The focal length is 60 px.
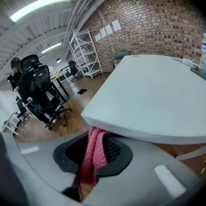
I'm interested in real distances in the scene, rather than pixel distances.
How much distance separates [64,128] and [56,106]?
0.44m

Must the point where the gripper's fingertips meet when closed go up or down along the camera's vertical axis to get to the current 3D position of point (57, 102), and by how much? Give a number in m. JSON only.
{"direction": "up", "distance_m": 0.063}

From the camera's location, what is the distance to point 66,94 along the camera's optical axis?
188.1 centimetres

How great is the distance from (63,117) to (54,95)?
568mm

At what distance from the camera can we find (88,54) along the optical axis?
7.293ft

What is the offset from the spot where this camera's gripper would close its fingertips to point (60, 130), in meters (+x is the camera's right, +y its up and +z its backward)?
(-0.778, -0.497, -0.826)

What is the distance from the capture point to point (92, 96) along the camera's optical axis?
1478 millimetres

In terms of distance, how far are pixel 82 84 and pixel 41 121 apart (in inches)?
77.11

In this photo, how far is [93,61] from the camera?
8.402 ft

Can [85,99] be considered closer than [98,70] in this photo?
Yes

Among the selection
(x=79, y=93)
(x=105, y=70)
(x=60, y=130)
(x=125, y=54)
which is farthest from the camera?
(x=105, y=70)

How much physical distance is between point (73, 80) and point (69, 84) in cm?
56.5

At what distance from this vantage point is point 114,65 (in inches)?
57.33

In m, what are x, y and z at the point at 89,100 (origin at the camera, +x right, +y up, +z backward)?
(-0.316, 0.062, -1.404)

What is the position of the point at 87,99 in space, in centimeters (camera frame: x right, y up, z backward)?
(-36.9, 9.4, -145.9)

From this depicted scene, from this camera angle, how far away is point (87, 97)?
1.49 metres

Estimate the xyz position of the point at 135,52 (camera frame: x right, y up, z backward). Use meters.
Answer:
(0.807, 1.154, -1.108)

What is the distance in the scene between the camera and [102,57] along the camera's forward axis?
2.03 m

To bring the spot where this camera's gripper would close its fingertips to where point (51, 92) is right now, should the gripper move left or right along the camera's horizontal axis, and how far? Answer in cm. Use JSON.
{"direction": "left", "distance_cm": 82.8}

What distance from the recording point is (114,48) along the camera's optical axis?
1425 mm

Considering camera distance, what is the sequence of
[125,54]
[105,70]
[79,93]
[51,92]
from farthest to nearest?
[105,70] > [79,93] > [125,54] > [51,92]

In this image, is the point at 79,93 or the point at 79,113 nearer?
the point at 79,113

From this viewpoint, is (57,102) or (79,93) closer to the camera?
(57,102)

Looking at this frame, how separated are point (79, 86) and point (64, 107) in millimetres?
1134

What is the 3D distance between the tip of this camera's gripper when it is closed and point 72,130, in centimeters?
102.5

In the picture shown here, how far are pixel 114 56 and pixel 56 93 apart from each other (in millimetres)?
1623

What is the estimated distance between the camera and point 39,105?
2.137 feet
